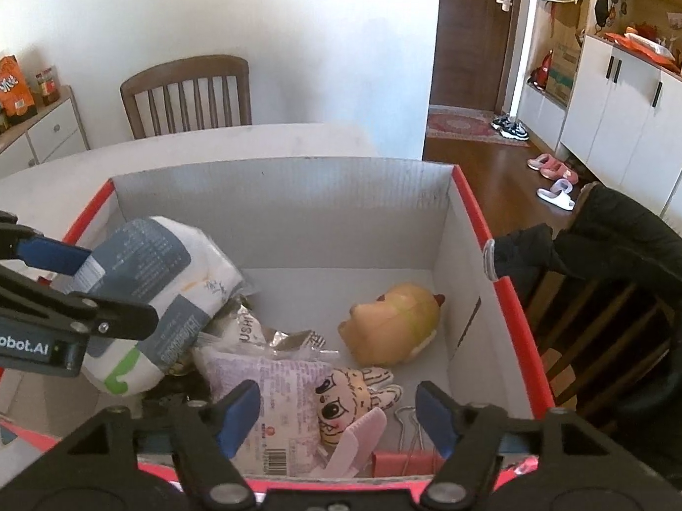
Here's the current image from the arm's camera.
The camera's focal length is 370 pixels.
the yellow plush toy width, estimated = 4.6 cm
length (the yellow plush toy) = 7.2 cm
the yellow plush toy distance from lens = 23.0 cm
